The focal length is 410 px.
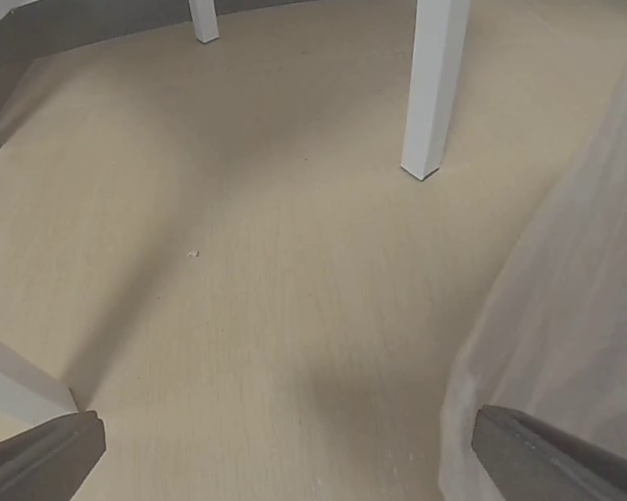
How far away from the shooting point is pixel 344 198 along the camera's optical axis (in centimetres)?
33.3

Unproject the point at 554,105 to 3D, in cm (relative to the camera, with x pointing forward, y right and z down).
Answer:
(39.9, 26.6, -15.3)

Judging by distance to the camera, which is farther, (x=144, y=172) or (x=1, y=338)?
(x=144, y=172)

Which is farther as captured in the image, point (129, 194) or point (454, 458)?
point (129, 194)

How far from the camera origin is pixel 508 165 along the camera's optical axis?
0.35 metres

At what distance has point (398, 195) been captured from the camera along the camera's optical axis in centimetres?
33.2

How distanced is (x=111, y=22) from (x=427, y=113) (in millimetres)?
531

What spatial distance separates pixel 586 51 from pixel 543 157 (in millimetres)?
268

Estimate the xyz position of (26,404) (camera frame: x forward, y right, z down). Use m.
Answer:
(0.196, -0.161, 0.092)

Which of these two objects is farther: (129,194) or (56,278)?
(129,194)

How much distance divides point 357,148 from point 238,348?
21.0cm

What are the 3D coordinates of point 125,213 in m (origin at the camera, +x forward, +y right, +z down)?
(0.336, -0.163, -0.031)

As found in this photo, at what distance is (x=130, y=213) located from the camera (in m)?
0.34

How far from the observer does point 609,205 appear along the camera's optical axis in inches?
12.51

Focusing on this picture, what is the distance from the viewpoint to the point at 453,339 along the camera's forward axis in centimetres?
26.1

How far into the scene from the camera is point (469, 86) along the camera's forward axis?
422 millimetres

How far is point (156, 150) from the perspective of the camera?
38.2 centimetres

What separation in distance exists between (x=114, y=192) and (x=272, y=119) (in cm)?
17.1

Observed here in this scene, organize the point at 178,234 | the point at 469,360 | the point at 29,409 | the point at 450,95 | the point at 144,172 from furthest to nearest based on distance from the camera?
the point at 144,172, the point at 178,234, the point at 450,95, the point at 469,360, the point at 29,409

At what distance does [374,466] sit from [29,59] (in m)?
0.72

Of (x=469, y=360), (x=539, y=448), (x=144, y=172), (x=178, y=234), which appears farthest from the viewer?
(x=144, y=172)

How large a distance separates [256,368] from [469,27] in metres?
0.52

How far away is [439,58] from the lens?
0.25 meters
